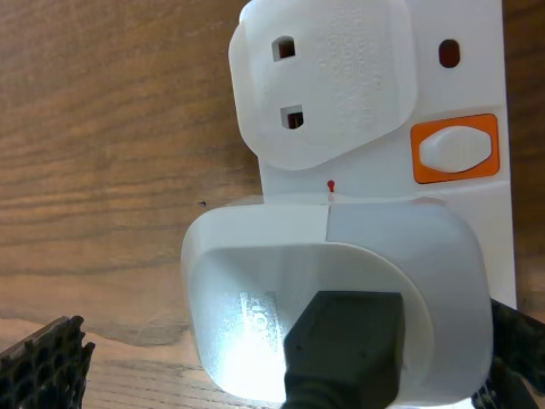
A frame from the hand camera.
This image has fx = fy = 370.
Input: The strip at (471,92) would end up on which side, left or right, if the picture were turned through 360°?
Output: right
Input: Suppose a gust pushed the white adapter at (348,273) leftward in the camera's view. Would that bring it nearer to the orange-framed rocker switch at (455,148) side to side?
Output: no
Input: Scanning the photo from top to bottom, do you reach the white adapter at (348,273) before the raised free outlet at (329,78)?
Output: no
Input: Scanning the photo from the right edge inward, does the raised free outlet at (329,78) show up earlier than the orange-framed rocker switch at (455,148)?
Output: no
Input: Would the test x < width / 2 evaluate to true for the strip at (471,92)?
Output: no
